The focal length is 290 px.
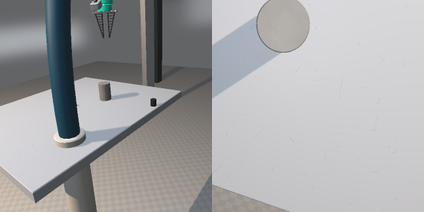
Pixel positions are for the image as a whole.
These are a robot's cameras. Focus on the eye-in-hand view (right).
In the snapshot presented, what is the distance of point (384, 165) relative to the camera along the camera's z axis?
396 millimetres

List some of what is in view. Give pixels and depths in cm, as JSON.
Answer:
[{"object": "cylinder", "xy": [282, 24], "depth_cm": 26.4}]

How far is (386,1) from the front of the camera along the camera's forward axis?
34.1 centimetres

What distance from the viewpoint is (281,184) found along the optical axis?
38.6cm

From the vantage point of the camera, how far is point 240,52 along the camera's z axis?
0.334 meters

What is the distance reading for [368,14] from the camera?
1.122 feet

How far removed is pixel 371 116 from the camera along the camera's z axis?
1.231ft
